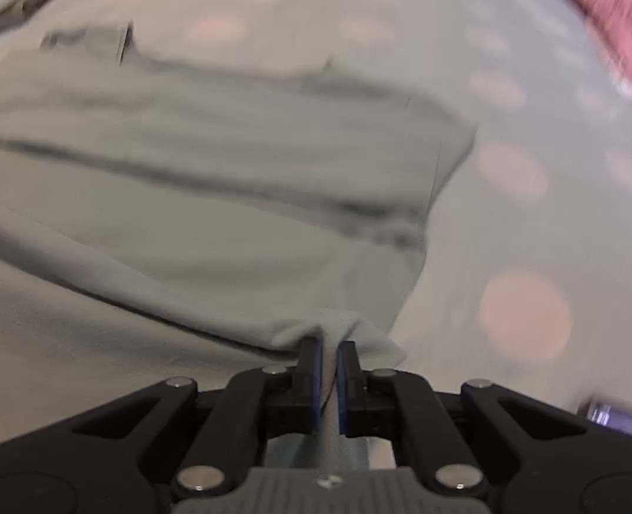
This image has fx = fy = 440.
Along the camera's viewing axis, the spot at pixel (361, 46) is 17.9 in out.
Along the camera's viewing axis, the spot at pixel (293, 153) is 12.6 in out.
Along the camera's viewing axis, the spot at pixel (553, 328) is 10.3 in out.
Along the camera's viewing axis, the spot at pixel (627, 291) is 11.4 in out.
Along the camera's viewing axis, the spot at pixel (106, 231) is 10.1 in out.
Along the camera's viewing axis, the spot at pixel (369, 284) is 10.3 in out.
